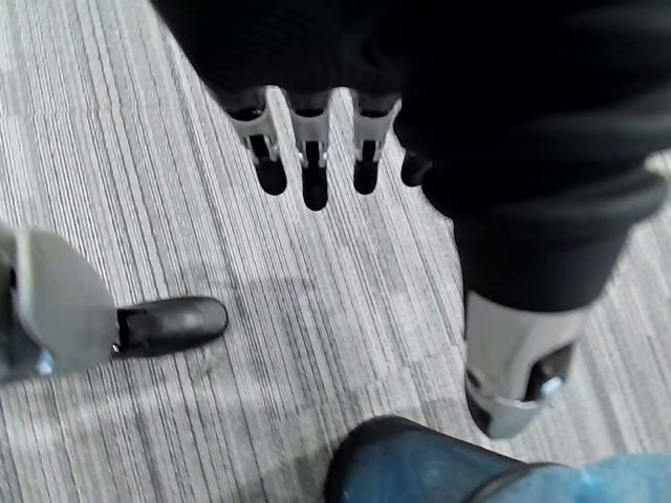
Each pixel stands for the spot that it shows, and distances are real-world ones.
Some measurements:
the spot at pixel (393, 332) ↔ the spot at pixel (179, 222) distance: 34.0cm
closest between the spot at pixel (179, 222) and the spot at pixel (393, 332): The spot at pixel (179, 222)
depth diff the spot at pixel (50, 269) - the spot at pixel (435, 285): -37.3cm
